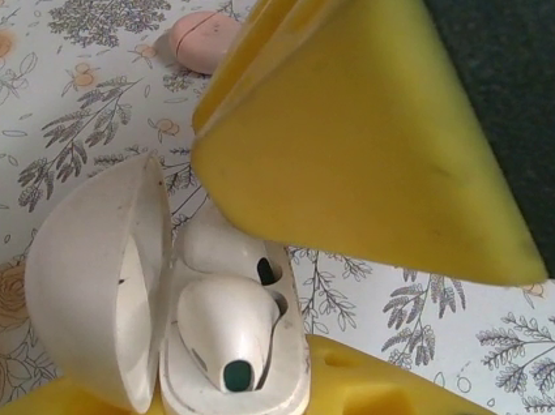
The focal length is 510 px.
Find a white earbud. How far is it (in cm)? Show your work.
Position in the image: (227, 315)
Edge pixels: (210, 381), (238, 277)
Span in pixels = sqrt((238 - 210)^2 + (381 - 277)^2) = 108 px
Real span ≈ 1.4 cm
Distance = focal length * real span / span in pixels = 510 * 1.4 / 108 = 6.6 cm
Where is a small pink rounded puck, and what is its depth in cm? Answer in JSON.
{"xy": [201, 37], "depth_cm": 31.1}
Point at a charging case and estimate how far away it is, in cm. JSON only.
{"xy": [106, 272], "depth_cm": 6.0}
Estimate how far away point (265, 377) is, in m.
0.063
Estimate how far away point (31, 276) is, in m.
0.066
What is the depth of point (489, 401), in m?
0.208
